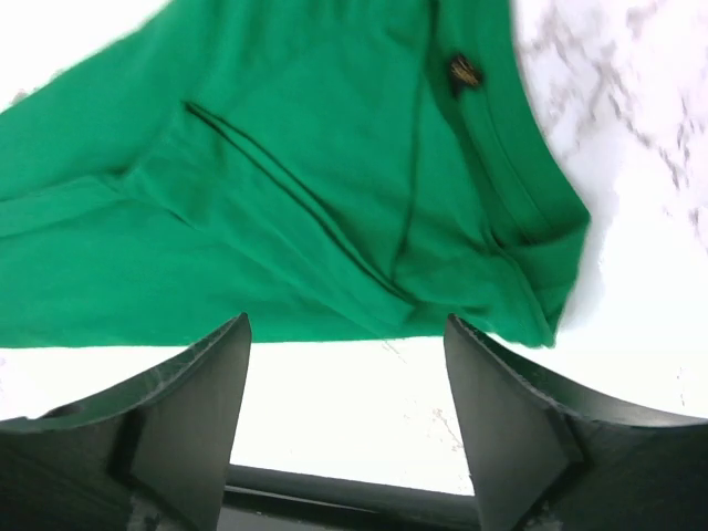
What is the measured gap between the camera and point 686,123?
0.522ft

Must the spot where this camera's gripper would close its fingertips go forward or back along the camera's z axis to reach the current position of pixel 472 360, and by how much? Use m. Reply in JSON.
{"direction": "back", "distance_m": 0.033}

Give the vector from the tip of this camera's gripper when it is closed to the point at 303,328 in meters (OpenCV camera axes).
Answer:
(-0.026, 0.015, 0.105)

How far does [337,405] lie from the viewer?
0.848 ft

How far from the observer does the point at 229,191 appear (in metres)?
0.250

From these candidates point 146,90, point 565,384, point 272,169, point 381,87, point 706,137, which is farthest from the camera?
point 146,90

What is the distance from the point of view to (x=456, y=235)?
202mm

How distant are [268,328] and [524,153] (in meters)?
0.172

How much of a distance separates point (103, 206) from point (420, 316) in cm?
23.7

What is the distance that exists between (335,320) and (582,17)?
0.178 m

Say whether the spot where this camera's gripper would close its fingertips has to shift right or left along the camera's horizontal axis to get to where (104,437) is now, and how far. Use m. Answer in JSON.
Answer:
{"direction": "left", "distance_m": 0.034}

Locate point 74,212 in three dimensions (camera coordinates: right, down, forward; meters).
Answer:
(-0.205, -0.040, 0.317)

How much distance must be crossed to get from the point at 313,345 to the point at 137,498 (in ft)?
0.609

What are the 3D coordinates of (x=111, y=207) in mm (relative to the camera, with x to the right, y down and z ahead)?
(-168, -41, 300)

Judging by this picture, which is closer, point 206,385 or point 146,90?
point 206,385

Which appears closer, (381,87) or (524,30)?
(524,30)

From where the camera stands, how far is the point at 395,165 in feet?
0.678

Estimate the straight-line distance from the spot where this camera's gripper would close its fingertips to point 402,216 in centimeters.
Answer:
8.2

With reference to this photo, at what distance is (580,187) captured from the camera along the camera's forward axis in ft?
0.586

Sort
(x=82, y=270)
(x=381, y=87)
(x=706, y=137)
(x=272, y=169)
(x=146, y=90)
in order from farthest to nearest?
(x=82, y=270) > (x=146, y=90) > (x=272, y=169) > (x=381, y=87) > (x=706, y=137)

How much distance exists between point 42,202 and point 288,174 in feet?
0.718

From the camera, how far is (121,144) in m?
0.281

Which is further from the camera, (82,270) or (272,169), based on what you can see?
(82,270)

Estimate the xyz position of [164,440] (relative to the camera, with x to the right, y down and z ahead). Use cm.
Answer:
(-3.6, 3.3, 8.1)

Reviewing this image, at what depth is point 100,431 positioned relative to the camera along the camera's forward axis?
2.41 inches

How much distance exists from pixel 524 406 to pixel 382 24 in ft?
0.581

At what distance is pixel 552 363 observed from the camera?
0.652 ft
